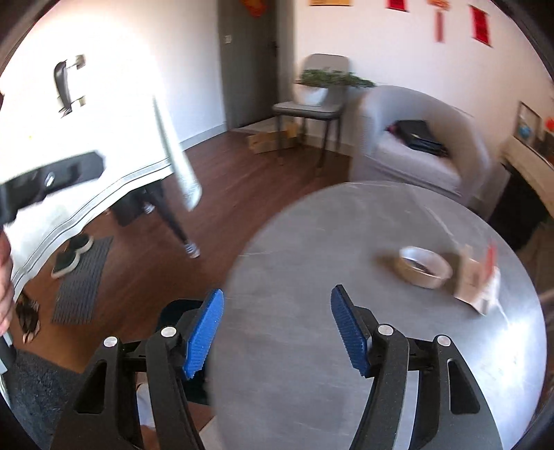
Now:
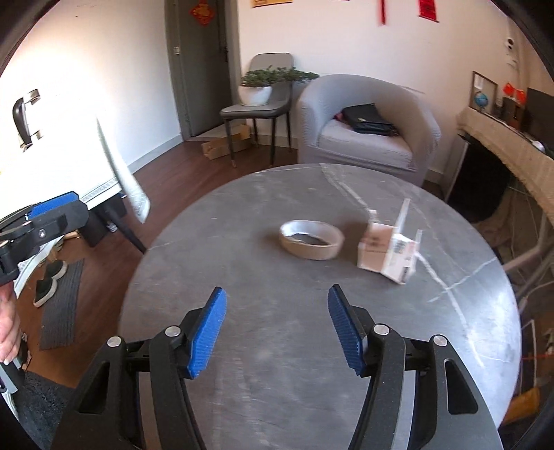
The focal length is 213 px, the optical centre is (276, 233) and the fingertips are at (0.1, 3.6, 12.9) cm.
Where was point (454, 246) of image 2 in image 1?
[511, 282]
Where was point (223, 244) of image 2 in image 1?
[337, 262]
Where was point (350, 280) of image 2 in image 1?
[448, 308]
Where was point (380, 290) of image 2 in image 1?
[468, 319]
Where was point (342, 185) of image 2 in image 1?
[430, 211]
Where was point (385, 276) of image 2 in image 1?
[474, 307]
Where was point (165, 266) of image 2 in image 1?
[270, 281]
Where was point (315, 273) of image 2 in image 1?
[424, 301]
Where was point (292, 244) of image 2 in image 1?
[409, 271]
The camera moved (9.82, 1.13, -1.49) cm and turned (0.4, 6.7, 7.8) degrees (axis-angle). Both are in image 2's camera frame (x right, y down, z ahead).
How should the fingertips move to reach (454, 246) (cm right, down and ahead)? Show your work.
Same point in image 1: (511, 282)
Lens distortion: too large to triangulate
Depth by eye ≈ 20.8 cm
Right of the camera ≈ 23.6 cm
Down from the camera ≈ 1.8 cm
Offset = (right, down, depth) - fingertips = (23.6, 1.8, 20.8) - (0.1, 3.6, 12.9) = (23.5, -1.8, 7.9) cm
Would closing now pinch that exact spot? no
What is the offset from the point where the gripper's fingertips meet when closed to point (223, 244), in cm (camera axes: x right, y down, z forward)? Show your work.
Same point in image 1: (337, 262)
Lens distortion: small
Corrected for the turn = (337, 262) rotated by (-0.4, -6.7, -7.8) degrees = (314, 256)
Shift in x = 314 - 223 = 91 px
Pixels from centre = 314 - 276 = 38 px
Depth = (focal length * move right - pixels from centre * move ahead) / shift = (213 * 9.82 - 38 * (-1.49)) / 91 = (2091.66 - (-56.62)) / 91 = 2148.28 / 91 = 23.6 cm
Right of the camera ≈ -6.0 cm
Down from the camera ≈ 1.3 cm
Offset = (right, down, depth) - fingertips = (-6.0, 1.3, 23.6) - (0.1, 3.6, 12.9) = (-6.1, -2.3, 10.7) cm
Would closing now pinch that exact spot? no
